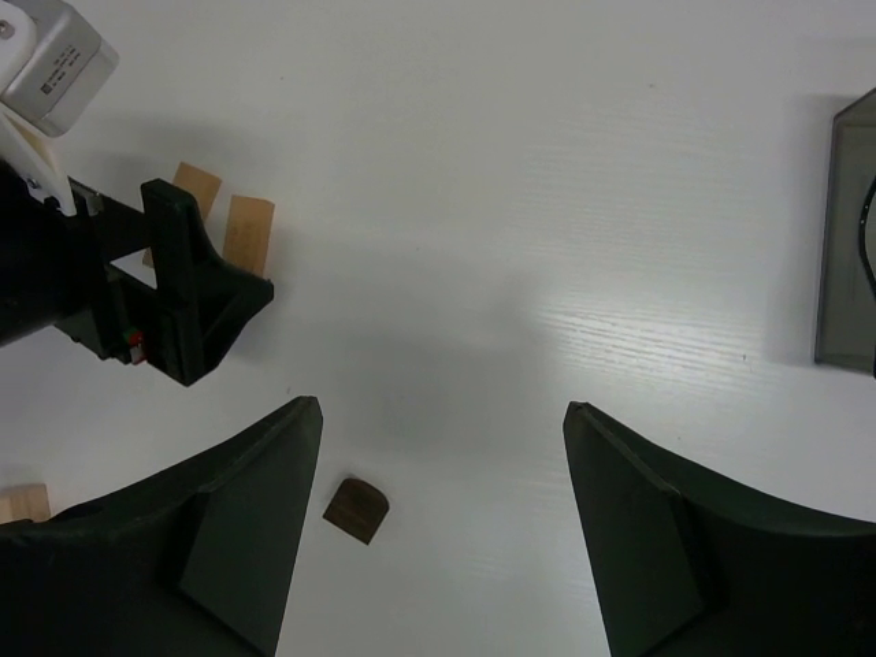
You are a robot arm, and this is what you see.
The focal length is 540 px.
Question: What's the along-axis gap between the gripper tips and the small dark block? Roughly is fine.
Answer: 6cm.

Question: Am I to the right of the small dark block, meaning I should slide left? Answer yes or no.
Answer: Yes.

